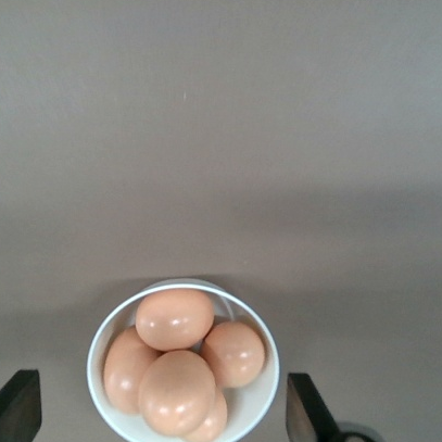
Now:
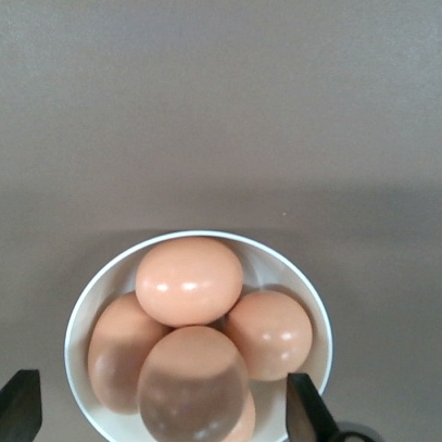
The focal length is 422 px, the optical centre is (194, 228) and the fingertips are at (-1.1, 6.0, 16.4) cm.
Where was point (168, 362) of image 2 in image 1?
[159, 377]
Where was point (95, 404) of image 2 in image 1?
[110, 409]
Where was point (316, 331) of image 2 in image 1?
[267, 351]
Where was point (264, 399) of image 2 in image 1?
[233, 400]
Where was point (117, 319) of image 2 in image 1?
[124, 347]
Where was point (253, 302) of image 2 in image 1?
[221, 331]
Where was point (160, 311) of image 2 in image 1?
[153, 340]
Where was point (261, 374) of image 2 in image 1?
[228, 382]
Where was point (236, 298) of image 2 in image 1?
[209, 328]
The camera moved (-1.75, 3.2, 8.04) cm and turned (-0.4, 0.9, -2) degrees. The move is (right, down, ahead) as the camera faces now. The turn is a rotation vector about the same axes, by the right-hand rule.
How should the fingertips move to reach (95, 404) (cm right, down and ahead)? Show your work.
Same point in image 1: (110, 409)
Lens distortion: small
Without the rotation = (110, 409) rotated by (0.4, -0.9, 2) degrees = (97, 403)
Parallax in x = 97 − 95 = 2 px, too small to triangulate
Estimated depth ≈ 21.3 cm
Right of the camera ≈ -5.1 cm
Down from the camera ≈ 9.0 cm
Offset = (right, down, depth) − fingertips = (-5.1, 9.0, 21.3) − (-1.1, 6.0, 16.4) = (-4.0, 3.0, 4.9) cm
Would the fingertips close on that exact spot? no
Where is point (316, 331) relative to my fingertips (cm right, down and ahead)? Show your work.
Same point in image 1: (267, 351)
Lens distortion: small
Without the rotation = (267, 351) rotated by (0.4, -0.9, 2) degrees = (256, 350)
Parallax in x = 256 − 316 = -60 px
Pixels from centre = 256 − 194 = 62 px
Depth = (focal length × move right − pixels from centre × move ahead) / parallax = (422 × (-1.75) − 62 × 8.04) / (-60) = (-738.5 − 498.48) / (-60) = -1236.98 / (-60) = 20.6 cm
Right of the camera = (x − centre x) × depth / focal length = (316 − 194) × 20.6 / 422 = 6.0 cm
Down from the camera = (y − centre y) × depth / focal length = (331 − 228) × 20.6 / 422 = 5.0 cm
Offset = (right, down, depth) − fingertips = (6.0, 5.0, 20.6) − (-1.1, 6.0, 16.4) = (7.1, -1.0, 4.2) cm
Would the fingertips close on that exact spot? no
